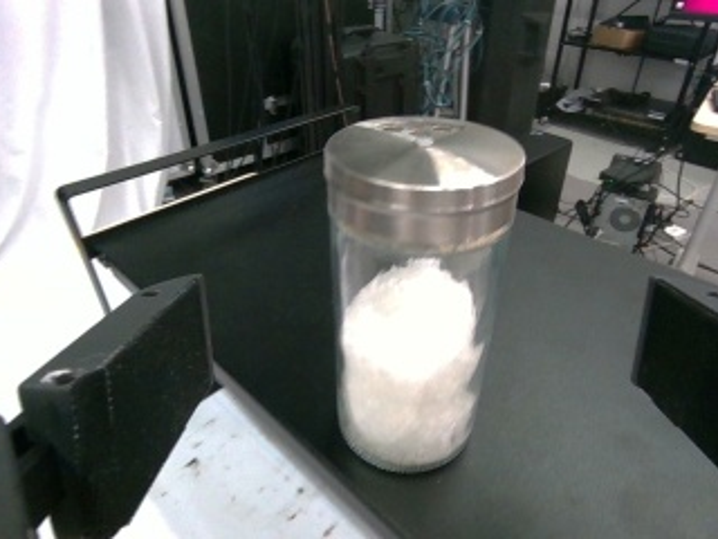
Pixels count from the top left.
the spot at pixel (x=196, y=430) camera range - 0.345 m
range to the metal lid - 0.109 m
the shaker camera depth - 0.125 m
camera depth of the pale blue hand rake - no pale blue hand rake in this image
